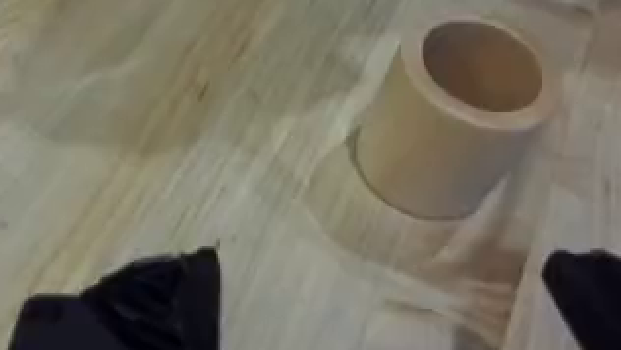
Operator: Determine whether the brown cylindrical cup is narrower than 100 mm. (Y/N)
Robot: Y
